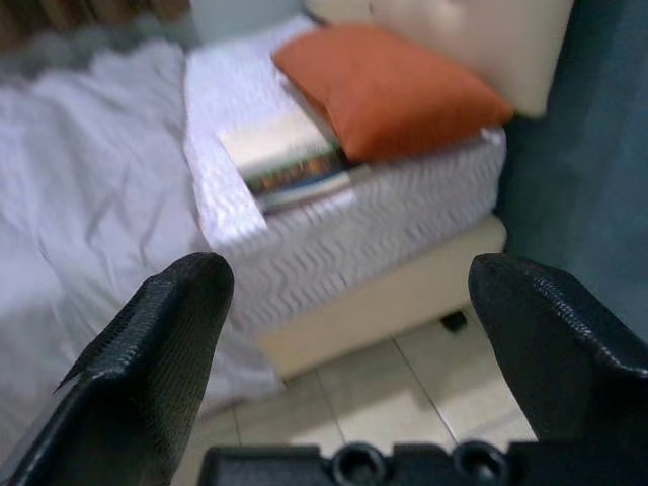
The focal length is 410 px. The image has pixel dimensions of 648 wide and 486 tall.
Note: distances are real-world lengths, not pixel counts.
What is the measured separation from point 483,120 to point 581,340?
56.2 centimetres

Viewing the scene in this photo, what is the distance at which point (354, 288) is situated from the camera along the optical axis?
2.245 ft

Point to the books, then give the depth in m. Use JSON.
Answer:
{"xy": [289, 157], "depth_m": 0.663}

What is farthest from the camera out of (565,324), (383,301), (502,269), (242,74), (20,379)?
(242,74)

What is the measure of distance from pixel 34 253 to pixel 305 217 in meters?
0.344

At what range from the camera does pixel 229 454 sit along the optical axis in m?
0.050

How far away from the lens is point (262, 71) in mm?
989

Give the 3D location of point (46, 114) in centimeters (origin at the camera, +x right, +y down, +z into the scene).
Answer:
(-62.7, -28.3, 92.3)

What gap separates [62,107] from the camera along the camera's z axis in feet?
3.081

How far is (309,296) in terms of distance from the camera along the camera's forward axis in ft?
2.149

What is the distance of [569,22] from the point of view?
0.582 meters

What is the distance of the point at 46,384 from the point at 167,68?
2.605 feet

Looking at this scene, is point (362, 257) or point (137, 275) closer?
point (137, 275)

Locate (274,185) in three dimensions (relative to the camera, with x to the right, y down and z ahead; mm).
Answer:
(-72, -81, 614)

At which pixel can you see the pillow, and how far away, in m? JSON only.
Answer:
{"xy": [390, 86], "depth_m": 0.557}

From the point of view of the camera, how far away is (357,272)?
26.27 inches

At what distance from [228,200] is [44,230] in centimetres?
23.6

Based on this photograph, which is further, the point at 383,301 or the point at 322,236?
the point at 383,301

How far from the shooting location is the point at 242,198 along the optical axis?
60.5cm
